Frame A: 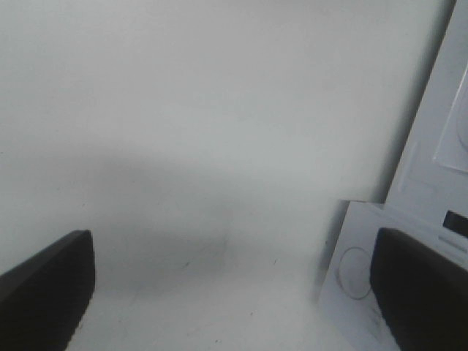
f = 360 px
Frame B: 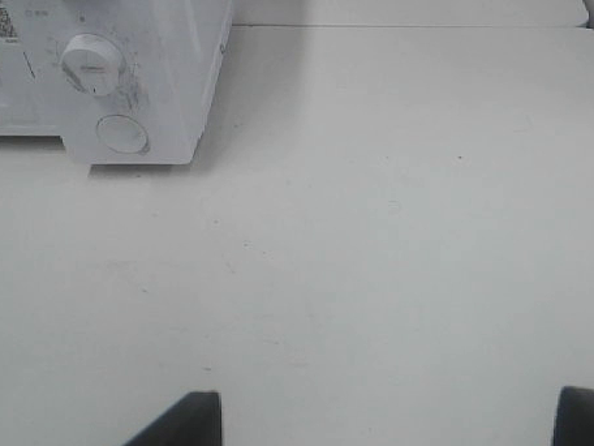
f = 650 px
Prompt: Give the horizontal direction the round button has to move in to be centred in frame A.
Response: left

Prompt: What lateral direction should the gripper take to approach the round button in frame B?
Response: left

